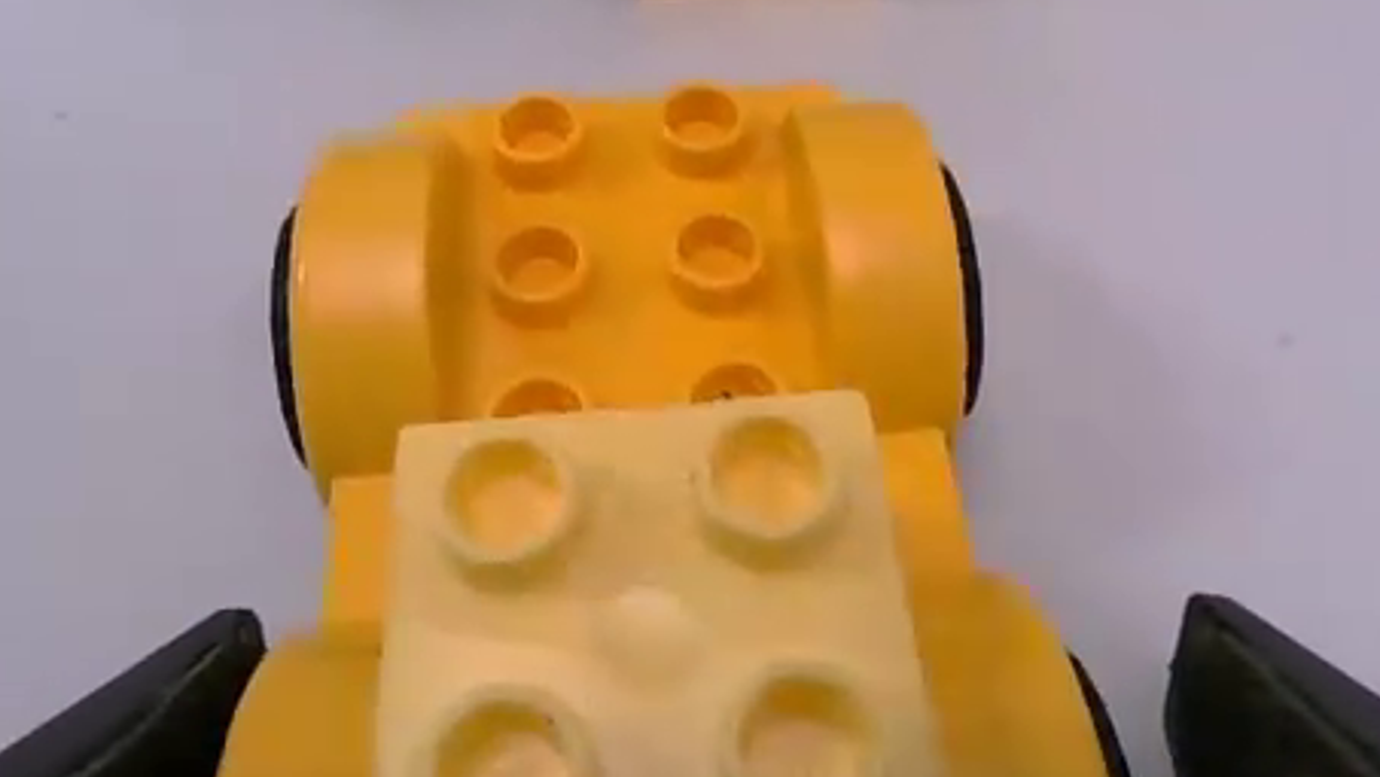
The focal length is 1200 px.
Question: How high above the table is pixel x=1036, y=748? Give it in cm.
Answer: Measured up from the table, pixel x=1036, y=748 is at 3.4 cm.

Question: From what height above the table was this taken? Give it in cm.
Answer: The lens's height over the table is 11.0 cm.

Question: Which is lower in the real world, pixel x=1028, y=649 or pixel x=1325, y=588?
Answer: Of pixel x=1028, y=649 and pixel x=1325, y=588, pixel x=1325, y=588 is lower.

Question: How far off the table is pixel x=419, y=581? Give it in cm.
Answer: Measured up from the table, pixel x=419, y=581 is at 4.1 cm.

